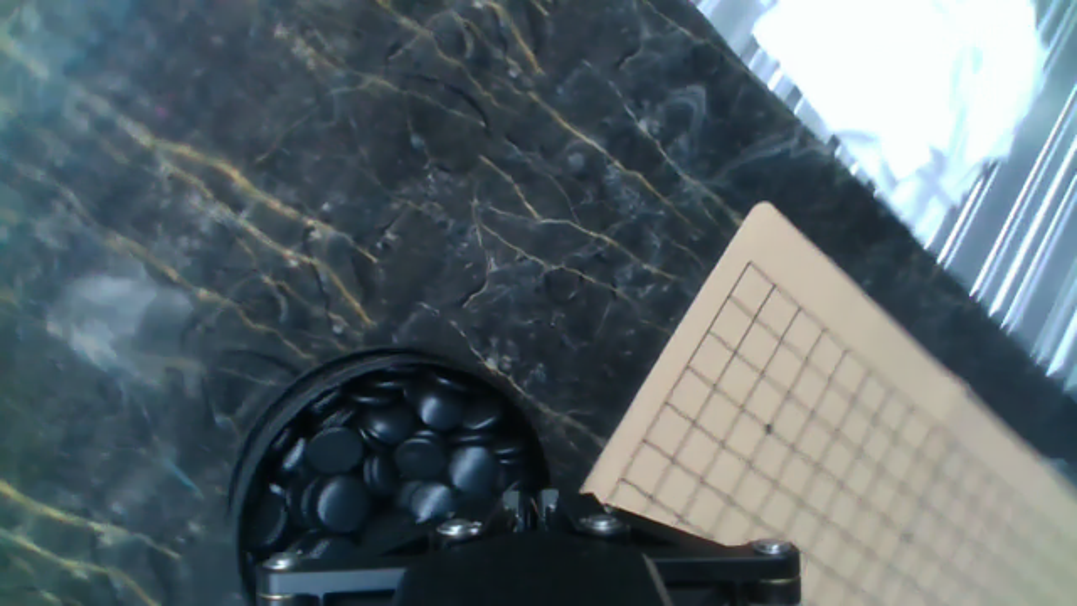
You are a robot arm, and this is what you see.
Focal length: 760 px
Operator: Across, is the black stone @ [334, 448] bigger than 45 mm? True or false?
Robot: false
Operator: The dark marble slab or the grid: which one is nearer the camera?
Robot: the dark marble slab
